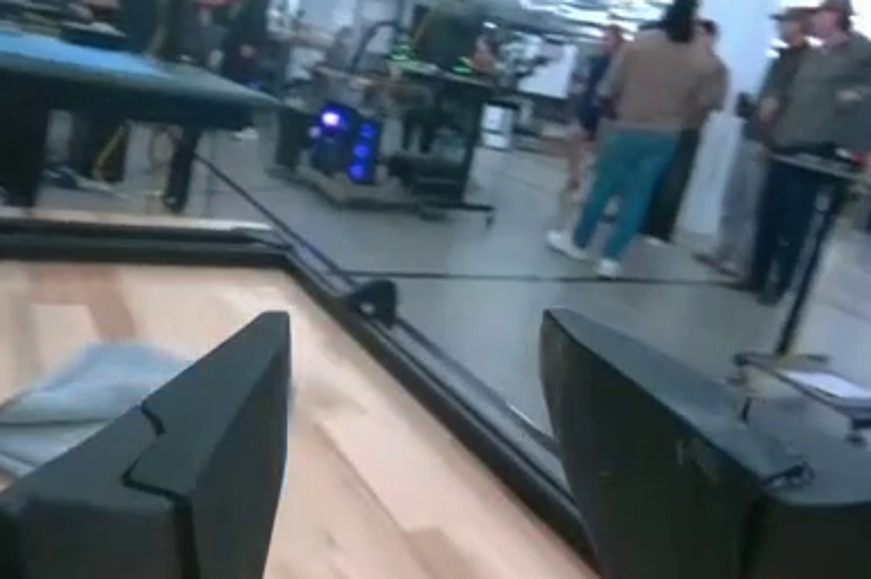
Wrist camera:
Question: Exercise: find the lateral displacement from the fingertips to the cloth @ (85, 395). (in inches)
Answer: Left 6.7 in

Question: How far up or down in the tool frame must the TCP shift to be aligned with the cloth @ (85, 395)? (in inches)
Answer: Down 8.3 in

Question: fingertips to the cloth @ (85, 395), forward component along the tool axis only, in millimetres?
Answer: 286 mm

